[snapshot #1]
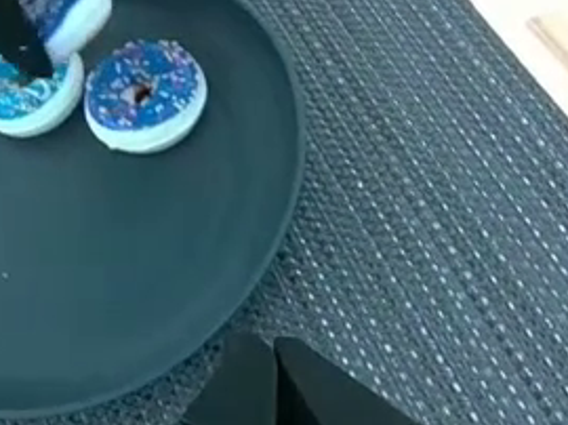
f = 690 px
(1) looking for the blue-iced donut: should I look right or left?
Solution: left
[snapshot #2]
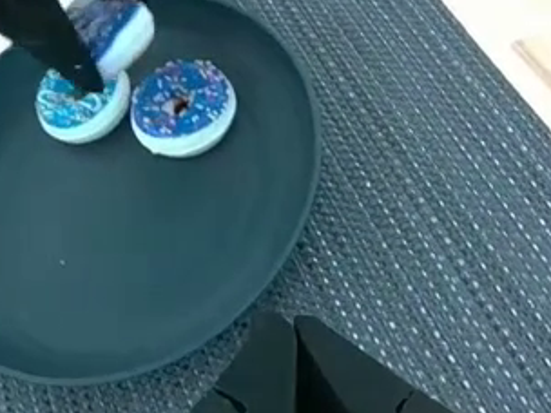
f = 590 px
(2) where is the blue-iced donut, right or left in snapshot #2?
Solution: left
